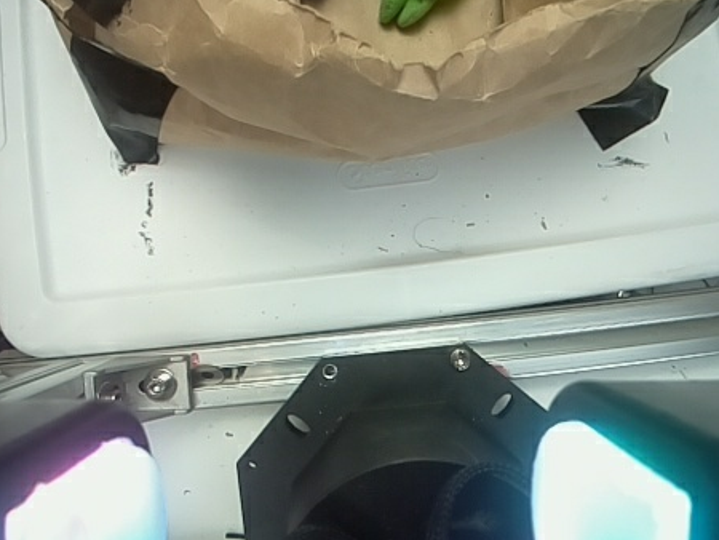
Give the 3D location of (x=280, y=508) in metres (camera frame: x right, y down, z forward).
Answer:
(-0.035, 0.106, 0.233)

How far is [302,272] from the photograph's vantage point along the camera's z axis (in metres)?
0.256

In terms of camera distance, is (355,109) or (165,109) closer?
(355,109)

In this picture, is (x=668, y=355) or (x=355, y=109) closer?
(x=355, y=109)

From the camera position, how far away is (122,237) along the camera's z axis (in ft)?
0.837

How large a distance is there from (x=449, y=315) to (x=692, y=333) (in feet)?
0.386

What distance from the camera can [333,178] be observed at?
25.7 cm

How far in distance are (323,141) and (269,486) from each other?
0.156 meters

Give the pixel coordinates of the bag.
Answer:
(369,55)

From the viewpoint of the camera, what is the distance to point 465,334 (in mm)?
253

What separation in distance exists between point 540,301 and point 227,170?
0.543 ft

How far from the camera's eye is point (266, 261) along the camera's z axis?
256 mm

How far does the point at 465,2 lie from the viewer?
0.258 m

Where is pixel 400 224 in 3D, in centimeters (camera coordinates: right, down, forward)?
(2.0, -2.2, 25.8)

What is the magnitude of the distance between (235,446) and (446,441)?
123mm

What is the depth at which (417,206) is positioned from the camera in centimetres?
25.8

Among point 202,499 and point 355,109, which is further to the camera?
point 202,499

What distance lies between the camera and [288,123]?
0.549ft
